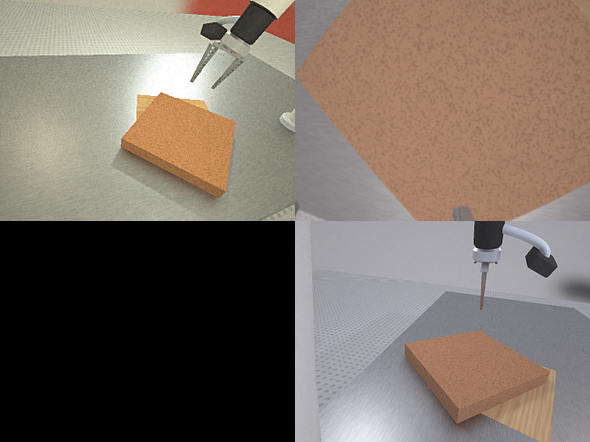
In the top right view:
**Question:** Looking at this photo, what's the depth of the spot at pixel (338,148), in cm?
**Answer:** 33.5 centimeters

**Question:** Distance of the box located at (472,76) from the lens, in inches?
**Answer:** 8.8 inches

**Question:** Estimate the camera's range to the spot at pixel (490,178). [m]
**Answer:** 0.250 meters

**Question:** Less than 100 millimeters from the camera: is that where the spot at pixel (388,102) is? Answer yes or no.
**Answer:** no

